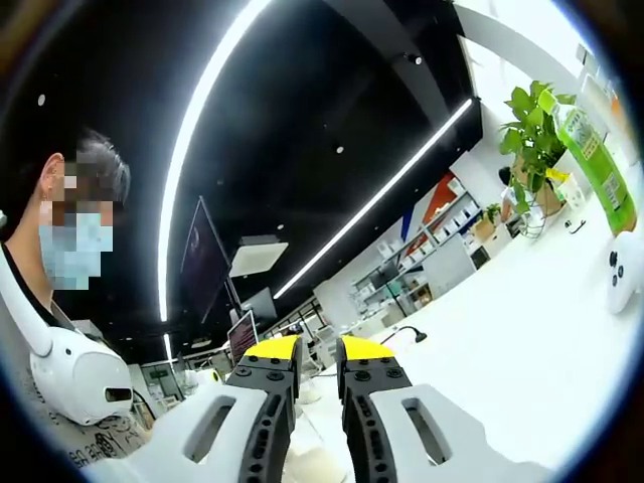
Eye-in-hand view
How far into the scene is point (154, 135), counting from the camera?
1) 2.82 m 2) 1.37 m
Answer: 2)
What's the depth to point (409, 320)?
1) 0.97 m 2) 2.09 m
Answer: 1)
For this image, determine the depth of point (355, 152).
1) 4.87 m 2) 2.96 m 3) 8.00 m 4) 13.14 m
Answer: 2)
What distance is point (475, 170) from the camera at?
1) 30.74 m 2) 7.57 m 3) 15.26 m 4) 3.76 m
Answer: 4)
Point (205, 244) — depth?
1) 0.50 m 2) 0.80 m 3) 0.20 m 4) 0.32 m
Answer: 2)
